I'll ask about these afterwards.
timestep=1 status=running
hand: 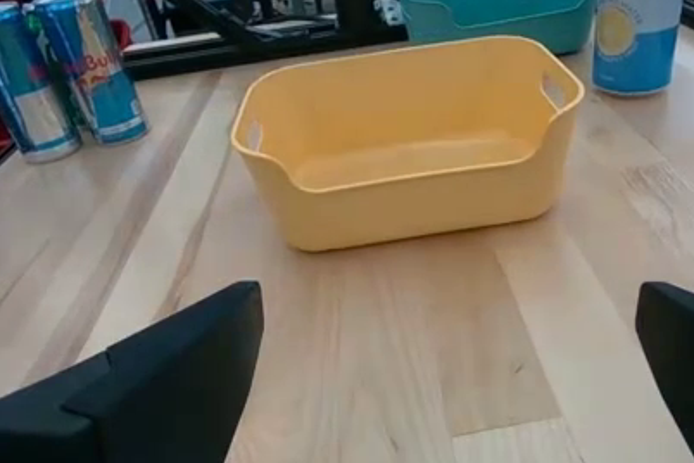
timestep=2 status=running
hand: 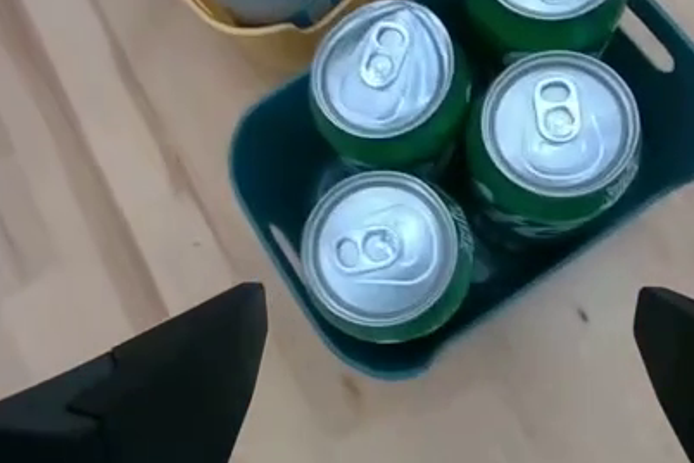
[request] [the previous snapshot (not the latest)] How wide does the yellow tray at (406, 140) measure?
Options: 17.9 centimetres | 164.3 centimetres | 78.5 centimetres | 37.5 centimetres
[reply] 17.9 centimetres
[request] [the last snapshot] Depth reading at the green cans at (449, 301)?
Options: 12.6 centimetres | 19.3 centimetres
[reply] 19.3 centimetres
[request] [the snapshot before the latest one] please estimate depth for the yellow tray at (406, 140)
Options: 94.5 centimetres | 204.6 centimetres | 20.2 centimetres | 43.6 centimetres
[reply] 43.6 centimetres
